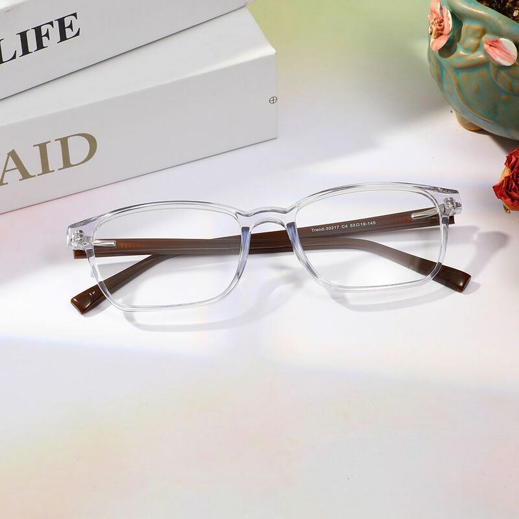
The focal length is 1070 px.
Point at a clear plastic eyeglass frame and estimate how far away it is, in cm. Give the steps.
Position in the image: (271, 244)
Edges: (76, 257), (453, 221)
Span in the image = sqrt((453 - 76)^2 + (257 - 221)^2) = 379 px
Actual span: about 14.0 cm
Depth = focal length * actual span / span in the image = 1070 * 14.0 / 379 = 39.5 cm
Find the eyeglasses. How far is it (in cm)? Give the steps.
Position in the image: (229, 235)
Edges: (76, 257), (453, 222)
Span in the image = sqrt((453 - 76)^2 + (257 - 222)^2) = 379 px
Actual span: about 14.0 cm
Depth = focal length * actual span / span in the image = 1070 * 14.0 / 379 = 39.5 cm
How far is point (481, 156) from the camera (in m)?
0.435
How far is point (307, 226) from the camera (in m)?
0.405
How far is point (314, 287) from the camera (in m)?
0.389
